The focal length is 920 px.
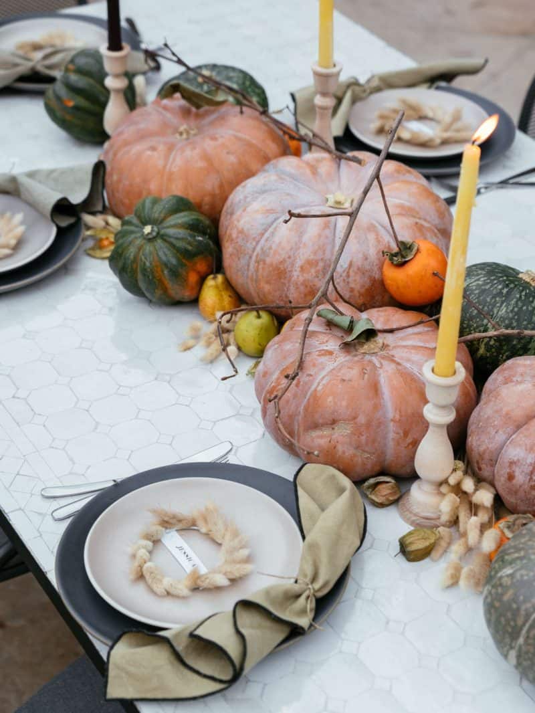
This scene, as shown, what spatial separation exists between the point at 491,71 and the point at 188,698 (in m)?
4.22

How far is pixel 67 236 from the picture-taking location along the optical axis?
1.74m

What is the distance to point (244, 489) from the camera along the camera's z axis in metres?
1.18

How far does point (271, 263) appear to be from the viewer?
1.46 metres

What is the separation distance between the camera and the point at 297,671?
1008 mm

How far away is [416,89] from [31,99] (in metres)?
0.93

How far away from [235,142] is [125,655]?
3.41ft

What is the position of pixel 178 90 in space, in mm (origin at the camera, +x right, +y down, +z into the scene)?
(-173, -515, 1781)

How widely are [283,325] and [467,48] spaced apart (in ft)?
12.6

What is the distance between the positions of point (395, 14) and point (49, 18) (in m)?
3.17

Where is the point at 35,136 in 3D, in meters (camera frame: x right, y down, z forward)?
(-0.53, -0.50, 2.11)

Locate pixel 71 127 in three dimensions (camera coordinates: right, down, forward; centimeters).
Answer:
(-43, -51, 204)

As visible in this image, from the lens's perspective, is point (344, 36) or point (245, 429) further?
point (344, 36)

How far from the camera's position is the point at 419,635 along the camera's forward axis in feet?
3.43

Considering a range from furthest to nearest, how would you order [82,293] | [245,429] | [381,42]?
[381,42] > [82,293] > [245,429]

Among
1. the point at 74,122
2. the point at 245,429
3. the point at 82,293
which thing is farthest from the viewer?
the point at 74,122

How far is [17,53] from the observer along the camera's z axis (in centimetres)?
220

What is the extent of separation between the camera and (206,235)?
1590 millimetres

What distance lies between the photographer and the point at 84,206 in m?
1.82

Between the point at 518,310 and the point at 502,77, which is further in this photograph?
the point at 502,77

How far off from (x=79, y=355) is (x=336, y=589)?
2.13 ft

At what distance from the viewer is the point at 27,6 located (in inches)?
115

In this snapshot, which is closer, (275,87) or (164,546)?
(164,546)
